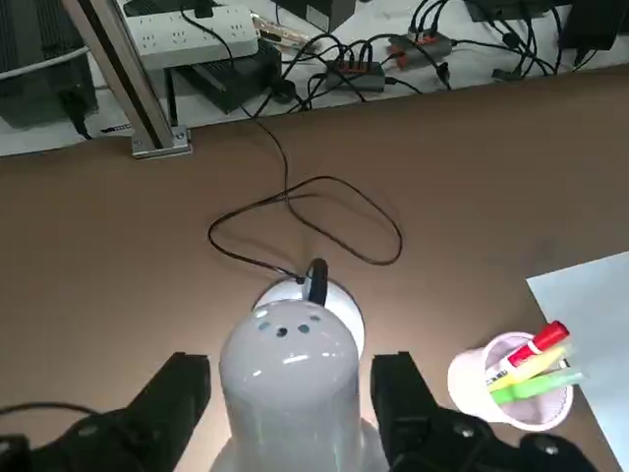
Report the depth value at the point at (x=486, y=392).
Estimated at 36 centimeters.
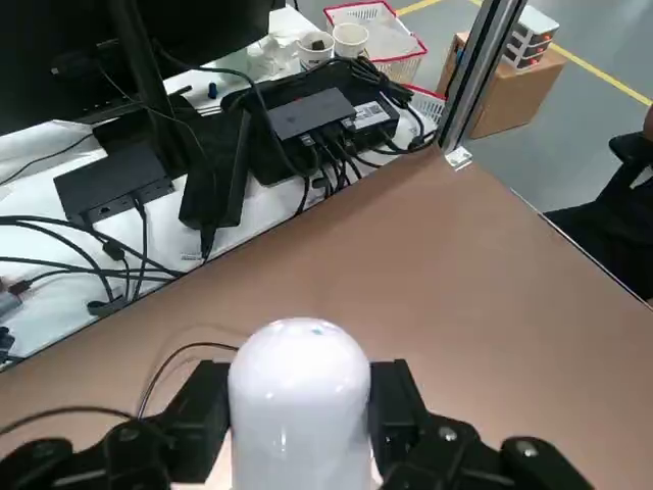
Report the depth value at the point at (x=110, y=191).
Estimated at 58 centimeters.
